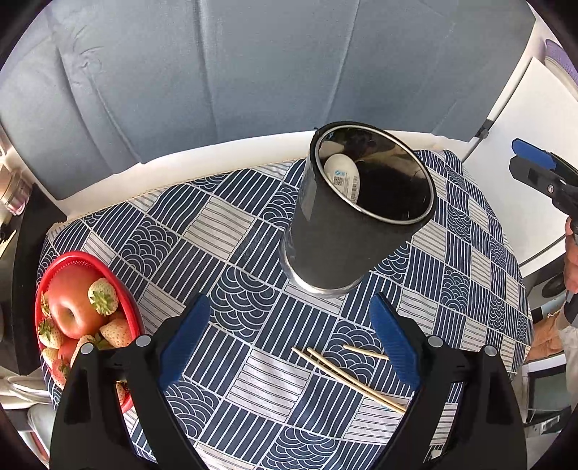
Operator: Is the distance from the camera to the black cylindrical holder at column 346, row 246 greater than the distance to the blue patterned tablecloth at column 234, row 380? (yes/no)
Robot: No
Operator: Is the distance from the camera to the point at column 423, row 153 greater than the distance to the point at column 448, row 213? (yes/no)
Robot: Yes
Operator: Is the distance from the camera to the point at column 116, row 207 greater than the distance to the white spoon at column 341, row 175? (yes/no)
Robot: Yes
Operator: Is the distance from the camera to the point at column 438, row 175 greater than the distance to the point at column 236, row 131? (yes/no)
Robot: Yes
Operator: Is the distance from the camera to the point at column 233, row 118 greater than the distance to the point at column 417, row 299? (yes/no)
Robot: Yes
Operator: Now find how far the point at column 417, row 299 is from the point at column 438, row 175. No need to be exact. Use a full sentence.
Robot: A string stretched from the point at column 438, row 175 to the point at column 417, row 299 would measure 30 centimeters.
Operator: dist the blue patterned tablecloth at column 234, row 380 to the white spoon at column 341, row 175? No need to be exact. Use a full sentence.
Robot: The direct distance between the blue patterned tablecloth at column 234, row 380 and the white spoon at column 341, row 175 works out to 24 centimeters.
